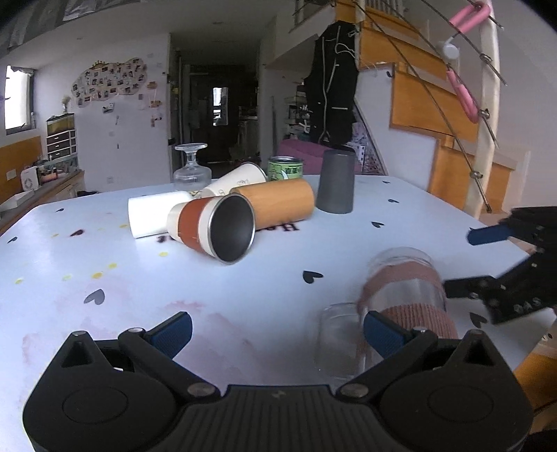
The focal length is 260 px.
With fingers that open to 4 cm, is the grey cup at column 335, row 193 narrow enough for the gripper to close around it? Answer yes or no. -> no
Taking the grey cup at column 335, row 193 as the fixed target, in which direction, right or left, must the white cup at column 248, row 173 travel within the frame? -> right
Toward the green can at column 283, row 167, how far does the grey cup at column 335, row 193 need to go in each camera direction: left/right, up/down, forward/back? -> left: 9.5 cm, then up: 5.7 cm, then forward: 2.1 cm
